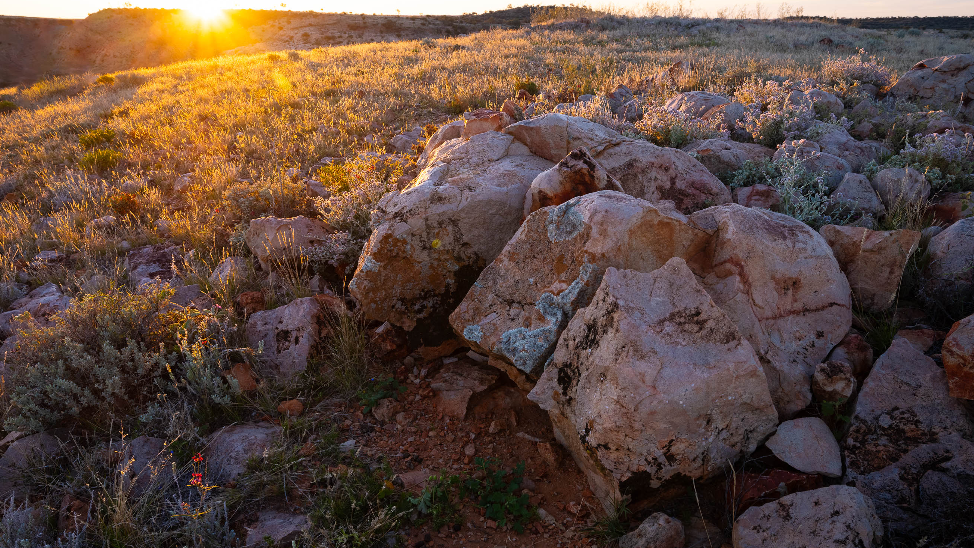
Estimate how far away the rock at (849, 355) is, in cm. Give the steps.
Opposite edges: (834, 347), (868, 374)
Real size ≈ 24.5 cm
Size in pixels = √((868 - 834)² + (374 - 347)²) = 43 px
Focal length ≈ 510 px
Distance = focal length · real size / size in pixels = 510 · 24.5 / 43 = 290.6 cm
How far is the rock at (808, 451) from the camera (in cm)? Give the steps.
Opposite edges: (766, 446), (838, 446)
Real size ≈ 36.8 cm
Size in pixels = 838 - 766 = 72 px
Distance = focal length · real size / size in pixels = 510 · 36.8 / 72 = 260.7 cm
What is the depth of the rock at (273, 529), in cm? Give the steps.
Opposite edges: (247, 531), (309, 524)
Real size ≈ 33.3 cm
Size in pixels = √((309 - 247)² + (531 - 524)²) = 62 px
Distance = focal length · real size / size in pixels = 510 · 33.3 / 62 = 273.9 cm
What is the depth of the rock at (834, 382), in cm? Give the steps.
Opposite edges: (811, 382), (856, 382)
Real size ≈ 24.1 cm
Size in pixels = 856 - 811 = 45 px
Distance = focal length · real size / size in pixels = 510 · 24.1 / 45 = 273.1 cm
